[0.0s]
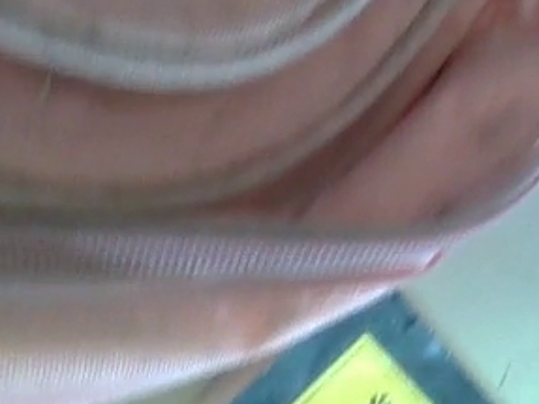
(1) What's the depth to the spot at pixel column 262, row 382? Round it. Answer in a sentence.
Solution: The spot at pixel column 262, row 382 has a depth from the camera of 18 cm.
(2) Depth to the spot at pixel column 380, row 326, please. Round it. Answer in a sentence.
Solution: The camera sees the spot at pixel column 380, row 326 at a depth of 19 cm.
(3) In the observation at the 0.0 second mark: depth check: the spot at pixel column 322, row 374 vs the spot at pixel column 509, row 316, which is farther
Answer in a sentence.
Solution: Comparing the spot at pixel column 509, row 316 and the spot at pixel column 322, row 374, the more distant object is the spot at pixel column 509, row 316.
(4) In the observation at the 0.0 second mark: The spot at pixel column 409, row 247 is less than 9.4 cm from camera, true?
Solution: no
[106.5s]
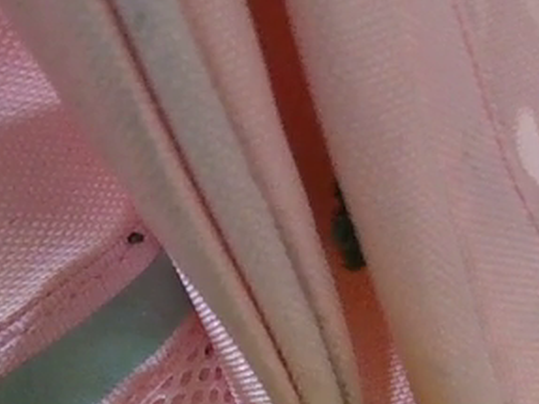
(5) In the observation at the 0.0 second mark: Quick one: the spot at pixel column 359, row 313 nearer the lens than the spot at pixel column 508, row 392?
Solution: yes
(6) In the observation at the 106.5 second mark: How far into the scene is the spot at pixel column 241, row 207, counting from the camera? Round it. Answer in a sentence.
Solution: The camera's distance to the spot at pixel column 241, row 207 comes out to 8 cm.
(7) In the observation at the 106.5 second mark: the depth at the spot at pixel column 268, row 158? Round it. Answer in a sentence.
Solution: The camera's distance to the spot at pixel column 268, row 158 comes out to 8 cm.
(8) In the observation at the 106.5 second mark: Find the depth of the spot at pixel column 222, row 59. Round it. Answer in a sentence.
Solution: The z-distance from the camera to the spot at pixel column 222, row 59 is 8 cm.
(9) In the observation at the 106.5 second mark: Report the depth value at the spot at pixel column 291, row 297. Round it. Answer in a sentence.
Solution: The range from the camera to the spot at pixel column 291, row 297 is 8 cm.
